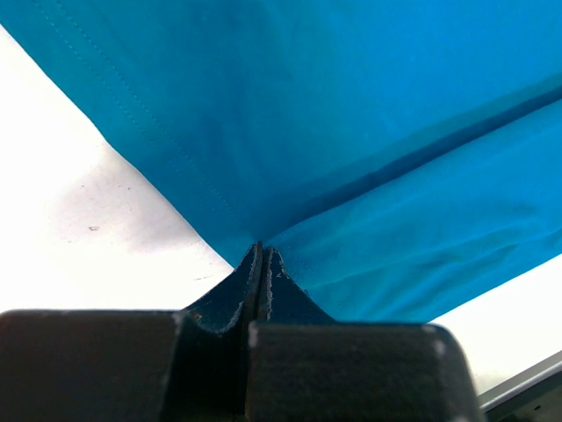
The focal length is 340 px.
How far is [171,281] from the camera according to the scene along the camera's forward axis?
0.588 ft

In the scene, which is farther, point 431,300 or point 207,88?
point 431,300

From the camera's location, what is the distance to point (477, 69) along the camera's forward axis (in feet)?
0.54

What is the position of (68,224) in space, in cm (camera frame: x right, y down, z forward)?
(-9.6, 0.5, 15.4)

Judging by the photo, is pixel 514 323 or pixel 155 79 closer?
pixel 155 79

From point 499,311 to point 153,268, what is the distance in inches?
9.73

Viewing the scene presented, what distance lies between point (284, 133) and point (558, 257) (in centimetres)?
22.6

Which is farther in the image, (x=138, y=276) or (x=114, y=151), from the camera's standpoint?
(x=138, y=276)

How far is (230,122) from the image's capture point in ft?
0.49

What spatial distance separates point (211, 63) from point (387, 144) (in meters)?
0.09

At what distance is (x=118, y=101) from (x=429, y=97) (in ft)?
0.46

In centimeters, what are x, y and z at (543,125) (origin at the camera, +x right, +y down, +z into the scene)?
(13.9, -4.7, 18.0)

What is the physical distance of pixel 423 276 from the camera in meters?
0.21

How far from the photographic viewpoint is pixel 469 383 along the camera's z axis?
0.101ft

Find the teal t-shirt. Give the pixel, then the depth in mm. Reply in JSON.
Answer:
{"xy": [351, 132], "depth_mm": 165}

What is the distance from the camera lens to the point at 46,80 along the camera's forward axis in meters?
0.13

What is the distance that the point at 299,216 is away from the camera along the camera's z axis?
0.583 ft

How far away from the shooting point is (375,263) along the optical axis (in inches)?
7.65
